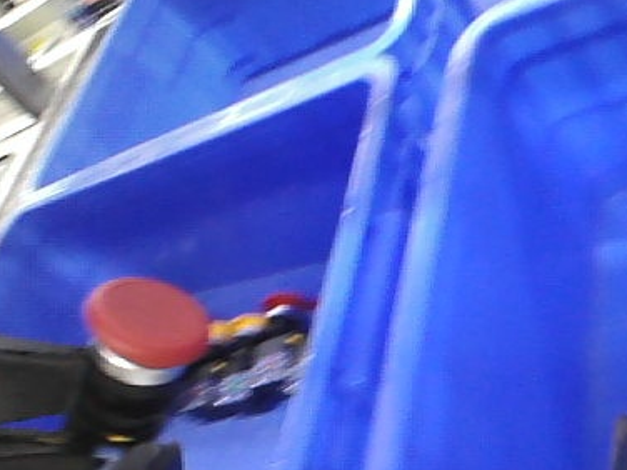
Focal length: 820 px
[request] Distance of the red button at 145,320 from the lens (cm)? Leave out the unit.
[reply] 24.5
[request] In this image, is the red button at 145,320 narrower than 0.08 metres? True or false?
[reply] true
